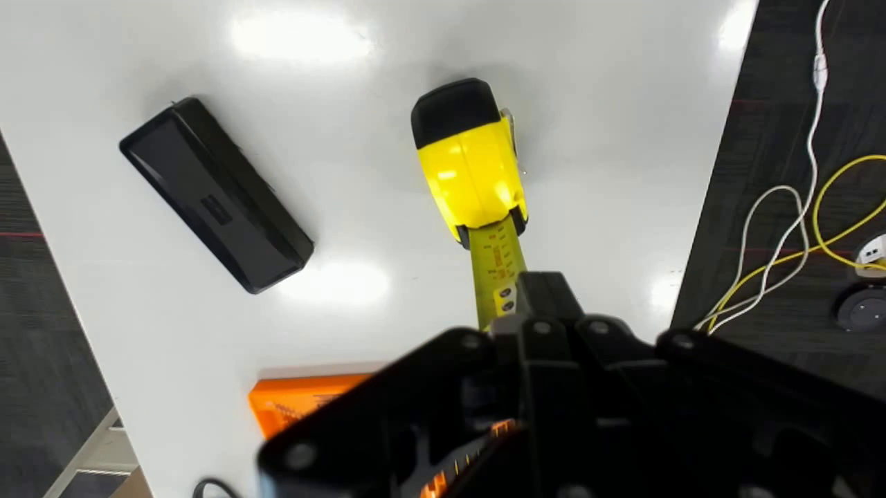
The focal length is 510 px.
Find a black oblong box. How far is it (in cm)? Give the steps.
Pixel: (183, 153)
Edges: (153, 117), (287, 275)
Size in pixels = √((287 − 153)² + (275 − 117)²) = 207 px
True size ≈ 11.8 cm
Distance from the camera = focal length × true size ÷ size in pixels = 510 × 11.8 ÷ 207 = 29.1 cm
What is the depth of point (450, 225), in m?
0.27
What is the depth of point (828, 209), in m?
1.41
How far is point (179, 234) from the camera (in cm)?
35.0
